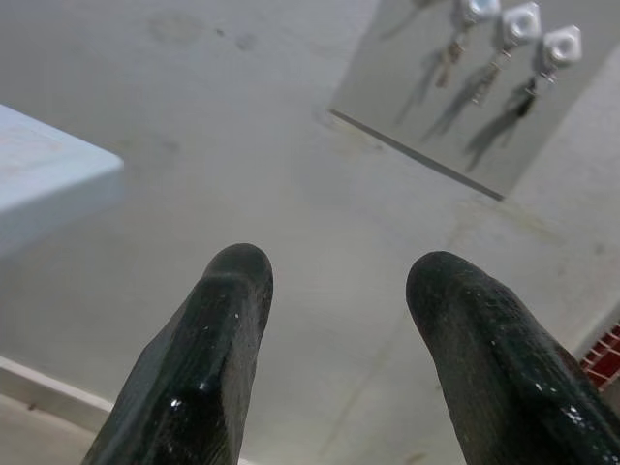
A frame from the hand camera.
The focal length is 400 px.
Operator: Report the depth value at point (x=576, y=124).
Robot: 55.0 cm
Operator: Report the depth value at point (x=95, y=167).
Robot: 40.4 cm
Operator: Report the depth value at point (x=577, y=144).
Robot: 56.2 cm
